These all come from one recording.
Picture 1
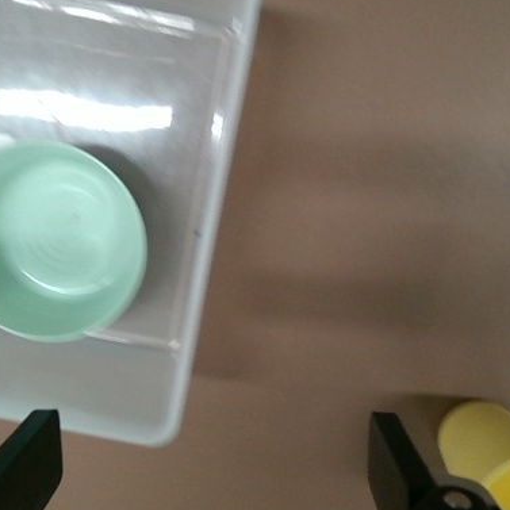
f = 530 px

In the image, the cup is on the left.
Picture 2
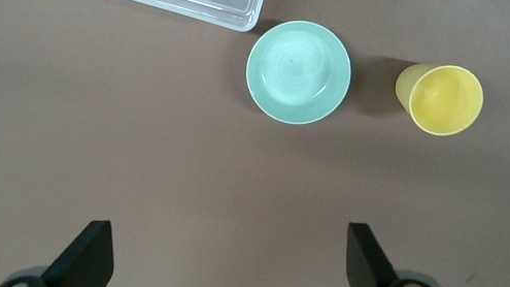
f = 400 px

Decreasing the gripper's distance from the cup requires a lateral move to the right.
